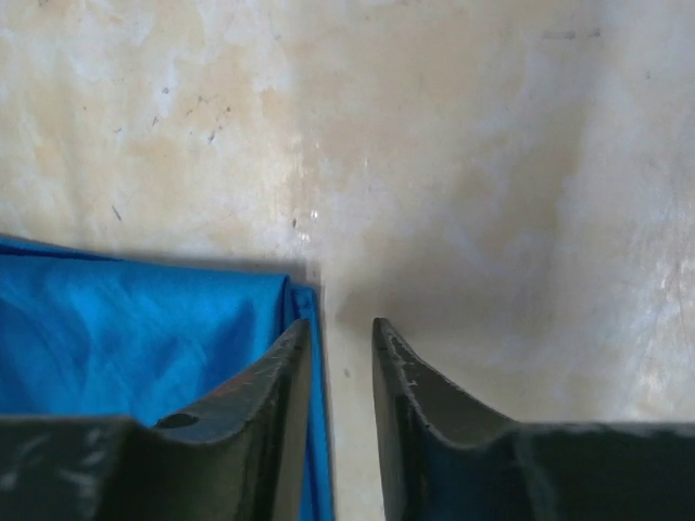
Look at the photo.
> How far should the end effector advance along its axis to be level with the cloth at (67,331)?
Only counting the approach direction, the cloth at (67,331) is forward of the fingertip plane by 3.5 cm.
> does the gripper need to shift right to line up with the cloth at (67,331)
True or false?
false
